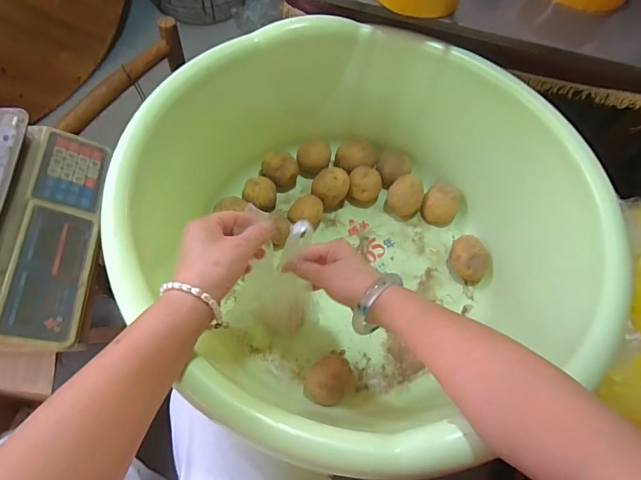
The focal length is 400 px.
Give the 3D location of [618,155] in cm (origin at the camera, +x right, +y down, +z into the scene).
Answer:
(92.0, -26.1, 126.3)

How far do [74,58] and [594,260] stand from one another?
1468 mm

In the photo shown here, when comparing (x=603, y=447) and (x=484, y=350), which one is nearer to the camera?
(x=603, y=447)

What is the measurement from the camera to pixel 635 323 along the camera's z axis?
0.484m

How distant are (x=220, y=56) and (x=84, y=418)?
45.2cm

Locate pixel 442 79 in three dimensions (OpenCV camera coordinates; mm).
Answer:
(188, -249, 625)

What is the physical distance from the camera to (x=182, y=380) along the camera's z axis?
332 mm

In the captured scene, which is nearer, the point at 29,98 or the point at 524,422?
the point at 524,422

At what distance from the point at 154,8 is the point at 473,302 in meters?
1.597

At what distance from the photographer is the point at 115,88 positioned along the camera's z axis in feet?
2.581

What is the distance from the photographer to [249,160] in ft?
2.221

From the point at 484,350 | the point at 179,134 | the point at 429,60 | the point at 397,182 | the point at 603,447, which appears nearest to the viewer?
the point at 603,447

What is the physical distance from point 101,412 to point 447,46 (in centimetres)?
62.0

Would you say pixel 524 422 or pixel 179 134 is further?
pixel 179 134

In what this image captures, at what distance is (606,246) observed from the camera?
0.449 metres

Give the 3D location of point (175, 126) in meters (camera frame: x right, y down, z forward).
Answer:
(-0.187, -0.146, 0.512)

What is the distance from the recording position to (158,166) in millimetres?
500

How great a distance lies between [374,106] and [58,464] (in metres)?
0.627

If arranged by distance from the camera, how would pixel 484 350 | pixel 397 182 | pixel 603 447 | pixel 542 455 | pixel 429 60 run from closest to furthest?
pixel 603 447, pixel 542 455, pixel 484 350, pixel 429 60, pixel 397 182

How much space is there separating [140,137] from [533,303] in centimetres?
53.4

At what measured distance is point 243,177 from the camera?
2.234 ft

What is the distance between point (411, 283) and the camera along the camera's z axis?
63.4 centimetres

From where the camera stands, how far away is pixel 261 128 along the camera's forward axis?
0.657 meters
